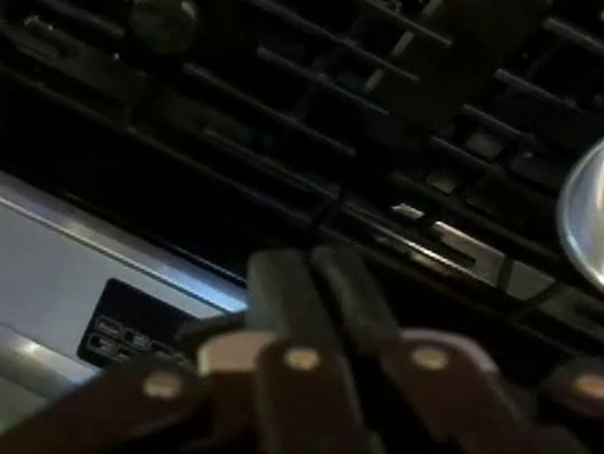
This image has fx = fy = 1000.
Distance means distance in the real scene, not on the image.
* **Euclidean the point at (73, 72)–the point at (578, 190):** 45.1 cm
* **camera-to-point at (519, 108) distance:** 83.3 cm
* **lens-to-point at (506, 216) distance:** 94.4 cm
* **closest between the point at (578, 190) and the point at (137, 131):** The point at (578, 190)
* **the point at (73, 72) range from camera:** 92.0 cm
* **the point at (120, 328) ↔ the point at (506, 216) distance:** 36.3 cm
